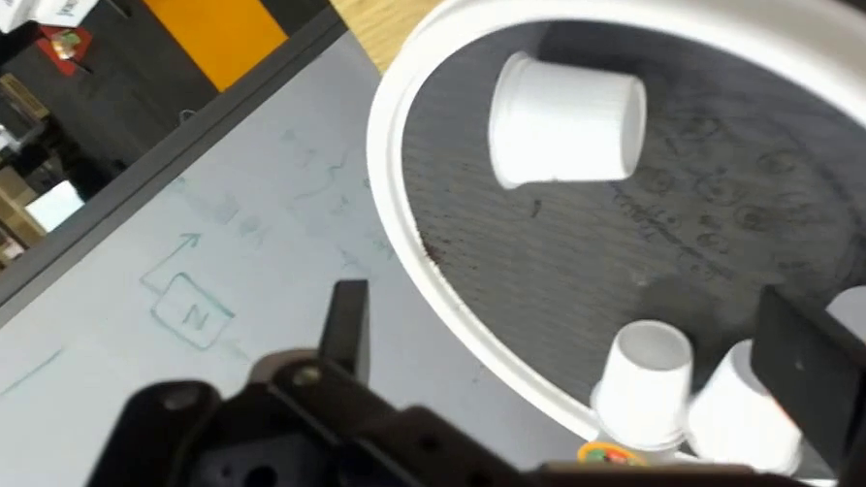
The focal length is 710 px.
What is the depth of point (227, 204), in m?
1.031
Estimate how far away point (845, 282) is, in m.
0.263
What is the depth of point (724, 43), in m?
0.217
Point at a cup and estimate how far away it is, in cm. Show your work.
Location: (647, 386)
Endpoints: (632, 449), (651, 320)
Span in pixels = √((651 - 632)² + (449 - 320)²) = 130 px
True span ≈ 6.6 cm
Distance from the camera = focal length · true span / span in pixels = 710 · 6.6 / 130 = 36.0 cm
